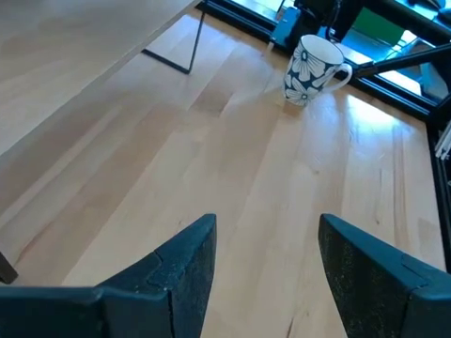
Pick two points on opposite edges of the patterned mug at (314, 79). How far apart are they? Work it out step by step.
Real size ≈ 12.5 cm
Edge pixels: (301, 105), (333, 43)
Apparent size = √((333 − 301)² + (105 − 43)²) = 70 px
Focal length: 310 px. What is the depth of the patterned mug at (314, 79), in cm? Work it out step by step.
Distance = focal length × real size / apparent size = 310 × 12.5 / 70 = 55.4 cm
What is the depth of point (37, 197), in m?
0.339
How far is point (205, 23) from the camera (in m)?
0.669
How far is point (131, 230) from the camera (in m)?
0.352
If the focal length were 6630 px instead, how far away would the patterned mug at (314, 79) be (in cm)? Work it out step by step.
Distance = focal length × real size / apparent size = 6630 × 12.5 / 70 = 1183.9 cm
